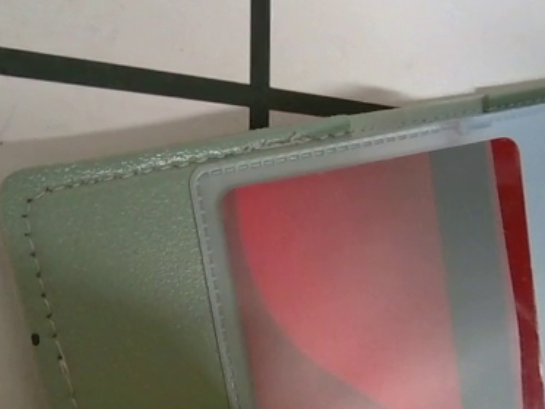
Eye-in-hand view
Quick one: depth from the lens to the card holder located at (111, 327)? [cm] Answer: 8.2 cm
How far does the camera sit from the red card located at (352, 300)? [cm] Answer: 10.0 cm
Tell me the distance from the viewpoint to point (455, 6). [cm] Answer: 12.7 cm
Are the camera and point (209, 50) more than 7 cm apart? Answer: yep
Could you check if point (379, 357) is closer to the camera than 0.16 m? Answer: yep
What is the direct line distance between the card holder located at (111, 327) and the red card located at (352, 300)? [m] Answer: 0.042 m
